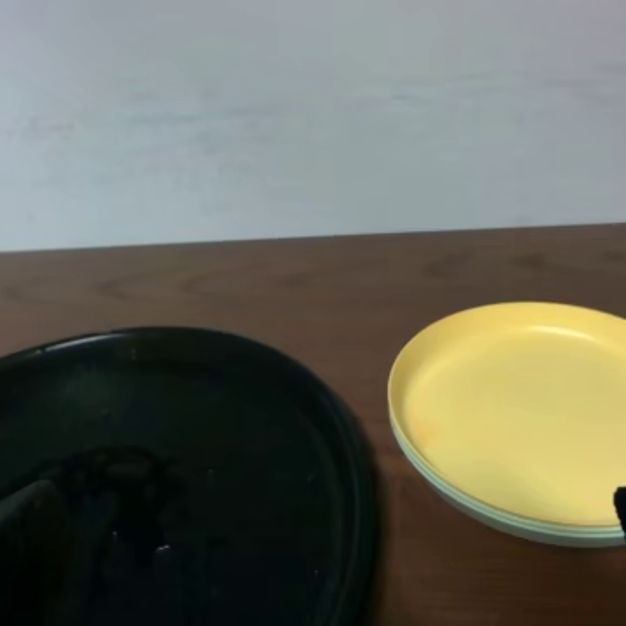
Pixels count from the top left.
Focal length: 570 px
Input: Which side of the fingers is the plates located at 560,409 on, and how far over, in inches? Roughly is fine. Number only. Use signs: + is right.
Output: +6
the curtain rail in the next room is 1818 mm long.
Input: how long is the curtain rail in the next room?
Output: the curtain rail is 1818 mm long.
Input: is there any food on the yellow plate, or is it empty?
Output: the part of the yellow plate in view is empty.
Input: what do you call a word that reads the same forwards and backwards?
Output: it's called a palindrome.
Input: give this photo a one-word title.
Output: tableware
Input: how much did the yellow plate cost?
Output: i can't tell what it cost from a photo.
